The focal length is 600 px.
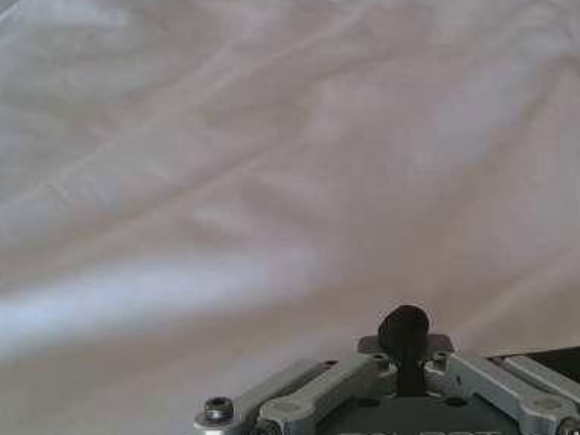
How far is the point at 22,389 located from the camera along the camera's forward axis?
20.7 centimetres

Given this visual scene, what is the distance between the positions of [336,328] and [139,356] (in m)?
0.071

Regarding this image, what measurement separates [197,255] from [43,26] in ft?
1.022

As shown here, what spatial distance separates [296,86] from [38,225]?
0.635 ft

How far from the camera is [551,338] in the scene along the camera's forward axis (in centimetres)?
22.5

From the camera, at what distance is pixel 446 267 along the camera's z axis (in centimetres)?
26.4

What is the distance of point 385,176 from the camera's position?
12.60 inches

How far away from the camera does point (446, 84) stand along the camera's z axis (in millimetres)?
408

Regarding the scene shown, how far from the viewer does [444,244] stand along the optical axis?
278 millimetres

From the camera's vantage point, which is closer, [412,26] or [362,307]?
[362,307]

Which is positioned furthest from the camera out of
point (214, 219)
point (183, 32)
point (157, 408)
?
point (183, 32)

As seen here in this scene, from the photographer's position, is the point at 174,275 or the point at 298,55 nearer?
the point at 174,275

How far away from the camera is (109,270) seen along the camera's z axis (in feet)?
0.829

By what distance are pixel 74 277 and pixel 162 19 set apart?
1.087 feet

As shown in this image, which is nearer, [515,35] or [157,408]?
[157,408]

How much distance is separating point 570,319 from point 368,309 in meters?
0.083

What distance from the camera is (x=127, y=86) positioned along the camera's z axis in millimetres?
413

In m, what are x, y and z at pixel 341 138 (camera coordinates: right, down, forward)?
(0.030, -0.046, 0.347)

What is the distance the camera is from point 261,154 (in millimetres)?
331

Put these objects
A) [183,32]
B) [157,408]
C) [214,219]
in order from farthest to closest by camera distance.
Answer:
1. [183,32]
2. [214,219]
3. [157,408]

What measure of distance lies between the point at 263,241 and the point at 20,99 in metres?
0.205

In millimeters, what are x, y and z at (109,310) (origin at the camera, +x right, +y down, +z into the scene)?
(-68, 35, 239)

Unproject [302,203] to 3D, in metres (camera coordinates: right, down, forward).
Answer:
(0.007, -0.007, 0.297)
